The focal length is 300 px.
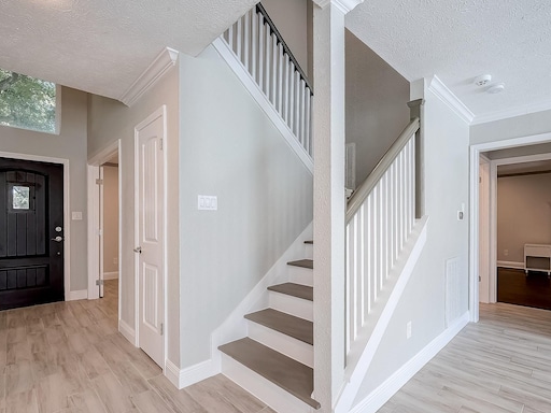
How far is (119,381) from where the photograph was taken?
2.28 metres

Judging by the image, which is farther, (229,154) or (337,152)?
(229,154)

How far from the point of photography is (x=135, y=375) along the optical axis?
7.76 feet

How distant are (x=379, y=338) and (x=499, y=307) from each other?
335cm

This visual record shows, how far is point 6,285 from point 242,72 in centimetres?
413

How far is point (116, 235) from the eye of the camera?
598 cm

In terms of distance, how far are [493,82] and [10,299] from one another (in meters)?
6.00

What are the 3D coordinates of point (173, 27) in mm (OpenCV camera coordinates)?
(-622, -1102, 1869)

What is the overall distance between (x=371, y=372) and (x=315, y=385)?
442 millimetres

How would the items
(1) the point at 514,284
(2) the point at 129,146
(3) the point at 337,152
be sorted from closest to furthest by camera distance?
(3) the point at 337,152 < (2) the point at 129,146 < (1) the point at 514,284

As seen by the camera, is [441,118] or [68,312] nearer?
[441,118]

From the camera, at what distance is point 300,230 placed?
9.83ft

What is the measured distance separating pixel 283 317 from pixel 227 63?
6.80 feet

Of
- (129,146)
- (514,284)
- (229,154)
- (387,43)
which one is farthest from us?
(514,284)

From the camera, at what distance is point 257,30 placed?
2.93 meters

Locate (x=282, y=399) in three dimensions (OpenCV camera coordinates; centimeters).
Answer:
(5, 118, 186)

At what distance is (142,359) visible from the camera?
2618 millimetres

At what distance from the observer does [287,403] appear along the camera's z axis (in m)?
1.83

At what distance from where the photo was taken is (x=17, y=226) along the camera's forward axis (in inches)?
161

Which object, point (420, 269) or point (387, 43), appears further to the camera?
point (420, 269)

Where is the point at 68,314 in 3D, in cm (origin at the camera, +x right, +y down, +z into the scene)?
(-256, 134, 384)

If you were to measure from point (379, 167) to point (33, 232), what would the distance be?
15.0 feet

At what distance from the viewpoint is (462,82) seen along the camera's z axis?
257 centimetres
